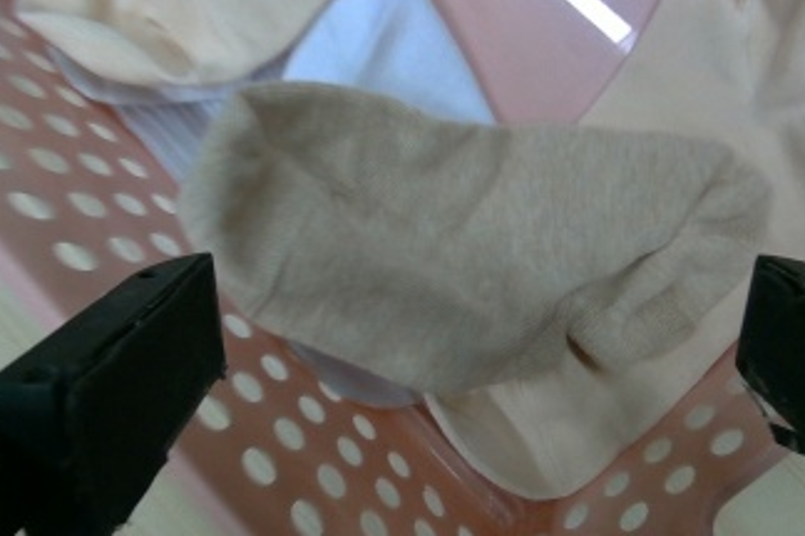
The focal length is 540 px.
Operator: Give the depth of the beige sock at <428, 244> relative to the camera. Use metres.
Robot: 0.155 metres
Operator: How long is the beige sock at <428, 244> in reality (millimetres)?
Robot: 149 millimetres
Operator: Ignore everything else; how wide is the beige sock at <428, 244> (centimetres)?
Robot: 7.7 centimetres
